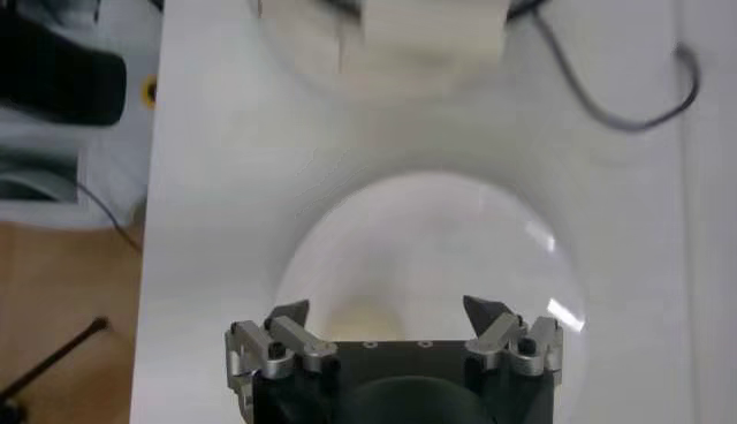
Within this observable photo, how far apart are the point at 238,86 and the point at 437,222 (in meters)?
0.241

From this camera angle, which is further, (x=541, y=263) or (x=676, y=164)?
(x=676, y=164)

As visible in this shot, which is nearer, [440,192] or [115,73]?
[440,192]

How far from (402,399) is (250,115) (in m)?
0.327

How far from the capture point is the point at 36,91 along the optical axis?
684 mm

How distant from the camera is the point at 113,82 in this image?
31.74 inches

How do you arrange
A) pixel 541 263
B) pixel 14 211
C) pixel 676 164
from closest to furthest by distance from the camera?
pixel 541 263, pixel 676 164, pixel 14 211

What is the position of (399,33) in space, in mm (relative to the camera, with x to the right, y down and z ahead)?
(14, -98, 200)

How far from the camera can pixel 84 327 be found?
0.977 m

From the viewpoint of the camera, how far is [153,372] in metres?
0.343

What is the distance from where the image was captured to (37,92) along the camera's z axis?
687mm

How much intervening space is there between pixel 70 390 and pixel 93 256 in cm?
34.3

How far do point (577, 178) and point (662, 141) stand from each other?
124 millimetres

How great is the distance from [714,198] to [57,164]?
1155 millimetres

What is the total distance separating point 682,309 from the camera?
431mm

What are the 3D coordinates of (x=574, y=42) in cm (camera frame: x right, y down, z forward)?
(23.5, -20.6, 43.7)

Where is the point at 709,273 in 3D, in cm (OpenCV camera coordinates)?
(39.3, 6.3, 43.6)

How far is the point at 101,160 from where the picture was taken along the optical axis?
2.713 ft

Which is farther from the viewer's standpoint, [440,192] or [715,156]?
[715,156]

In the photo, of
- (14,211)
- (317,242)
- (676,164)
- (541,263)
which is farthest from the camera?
(14,211)

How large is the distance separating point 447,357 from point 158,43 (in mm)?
981

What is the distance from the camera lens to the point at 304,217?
376 millimetres

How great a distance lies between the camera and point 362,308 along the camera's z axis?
0.369 m
